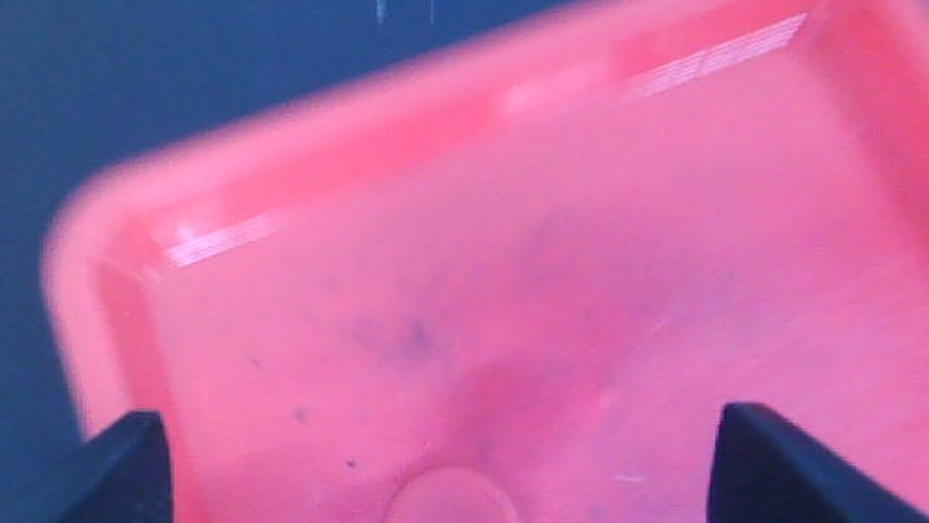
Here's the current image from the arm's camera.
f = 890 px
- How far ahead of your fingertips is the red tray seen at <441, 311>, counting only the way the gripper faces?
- Close to 0.194 metres.
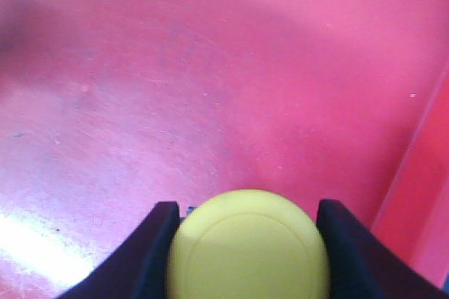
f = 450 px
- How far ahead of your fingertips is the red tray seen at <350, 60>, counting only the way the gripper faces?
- Close to 0.107 metres.
